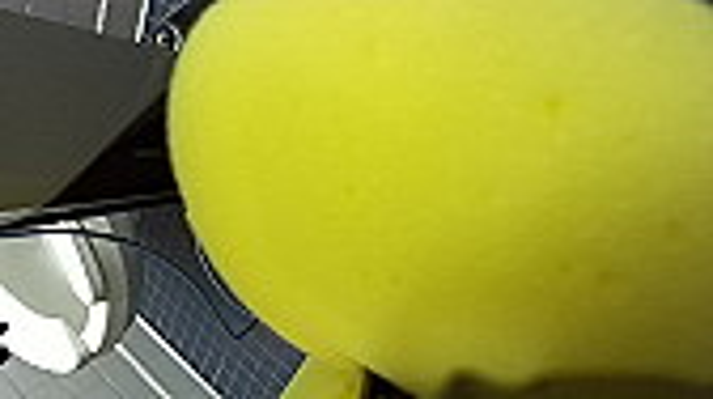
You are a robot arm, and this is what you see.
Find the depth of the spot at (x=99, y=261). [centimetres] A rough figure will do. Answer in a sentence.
The range from the camera to the spot at (x=99, y=261) is 50cm.

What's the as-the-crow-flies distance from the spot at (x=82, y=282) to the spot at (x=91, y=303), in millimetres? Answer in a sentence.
Measured in 3D, the distance from the spot at (x=82, y=282) to the spot at (x=91, y=303) is 32mm.

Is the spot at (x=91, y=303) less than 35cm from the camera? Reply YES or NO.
NO.

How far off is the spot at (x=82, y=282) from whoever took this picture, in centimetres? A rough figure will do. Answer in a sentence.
The spot at (x=82, y=282) sits 49cm from the camera.

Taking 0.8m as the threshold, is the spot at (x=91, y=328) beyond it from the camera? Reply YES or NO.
NO.

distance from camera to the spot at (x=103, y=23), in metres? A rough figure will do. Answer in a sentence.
The spot at (x=103, y=23) appears at a camera distance of 0.80m.

